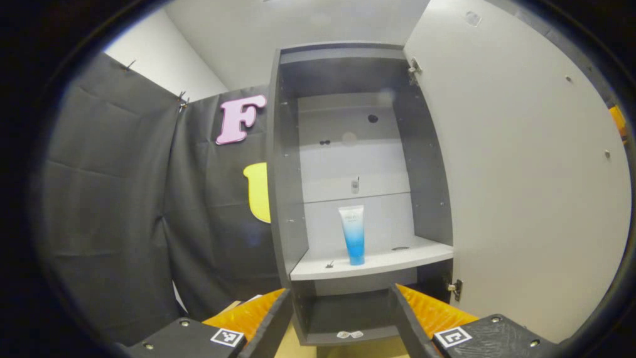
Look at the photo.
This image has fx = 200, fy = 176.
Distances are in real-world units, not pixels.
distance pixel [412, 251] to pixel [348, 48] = 64.4 cm
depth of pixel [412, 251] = 40.2 cm
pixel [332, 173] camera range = 68.6 cm
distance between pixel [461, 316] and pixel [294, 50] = 67.8 cm
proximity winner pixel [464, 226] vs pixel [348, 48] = pixel [464, 226]
